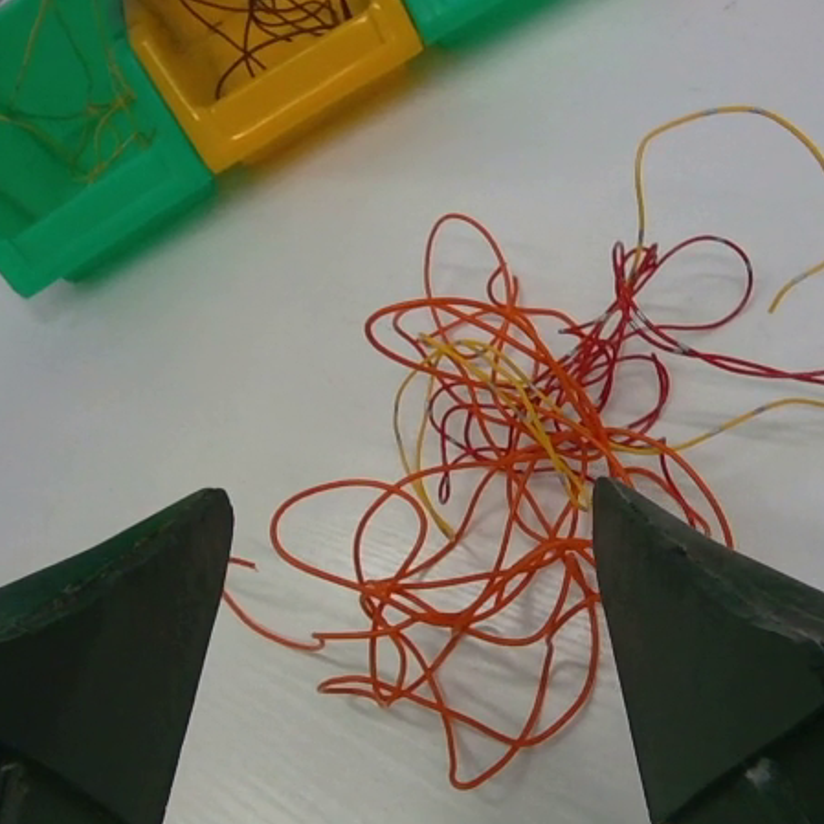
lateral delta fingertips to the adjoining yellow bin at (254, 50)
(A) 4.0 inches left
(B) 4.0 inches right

(A) 4.0 inches left

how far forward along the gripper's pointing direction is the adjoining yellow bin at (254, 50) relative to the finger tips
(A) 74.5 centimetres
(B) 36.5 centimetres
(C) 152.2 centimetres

(B) 36.5 centimetres

